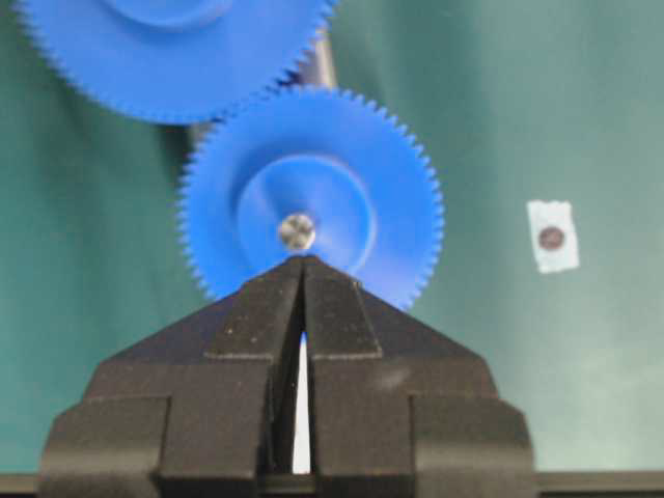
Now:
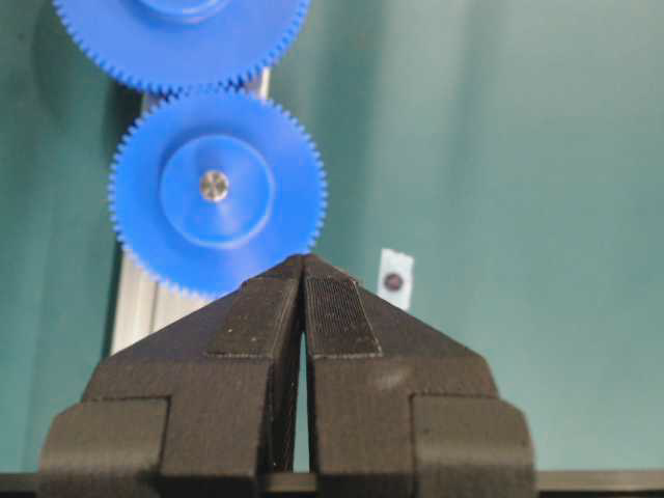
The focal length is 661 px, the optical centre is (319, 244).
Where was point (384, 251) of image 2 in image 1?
[530, 205]
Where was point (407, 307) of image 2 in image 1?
[577, 264]
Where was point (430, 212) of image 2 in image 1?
[575, 136]
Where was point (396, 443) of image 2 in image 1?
on the gripper
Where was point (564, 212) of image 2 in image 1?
out of view
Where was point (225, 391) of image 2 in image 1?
on the gripper
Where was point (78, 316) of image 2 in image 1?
hidden
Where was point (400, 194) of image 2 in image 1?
[531, 125]
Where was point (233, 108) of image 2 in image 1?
[292, 113]
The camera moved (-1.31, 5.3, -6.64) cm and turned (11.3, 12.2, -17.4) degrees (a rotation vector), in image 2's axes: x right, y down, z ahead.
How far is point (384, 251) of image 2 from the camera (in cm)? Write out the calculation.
In image 1: (530, 205)
Lens distortion: small
With the camera's turn undone = (530, 205) rotated by (-11.3, -12.2, 17.4) degrees = (369, 376)
Shift in y = 376 - 251 = 125 px
Pixels from centre = 376 - 244 = 132 px
Depth = (focal length × move down - pixels from centre × move ahead) / shift = (661 × 5.3 - 132 × (-6.64)) / 125 = (3503.3 - (-876.48)) / 125 = 4379.78 / 125 = 35.0 cm
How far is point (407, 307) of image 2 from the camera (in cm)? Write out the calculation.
In image 1: (577, 264)
Lens distortion: small
With the camera's turn undone = (577, 264) rotated by (-11.3, -12.2, 17.4) degrees = (396, 445)
Shift in y = 445 - 307 = 138 px
Pixels from centre = 445 - 244 = 201 px
Depth = (focal length × move down - pixels from centre × move ahead) / shift = (661 × 5.3 - 201 × (-6.64)) / 138 = (3503.3 - (-1334.64)) / 138 = 4837.94 / 138 = 35.1 cm
